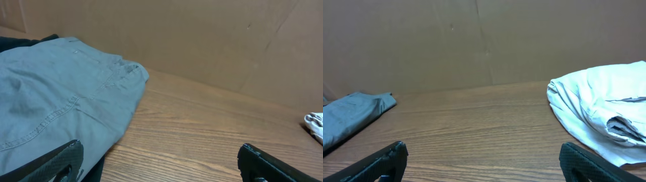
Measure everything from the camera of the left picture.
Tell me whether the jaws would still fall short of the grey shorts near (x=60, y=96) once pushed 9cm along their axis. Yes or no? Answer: yes
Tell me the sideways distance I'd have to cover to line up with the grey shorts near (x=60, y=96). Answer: Estimate: 16.3cm to the left.
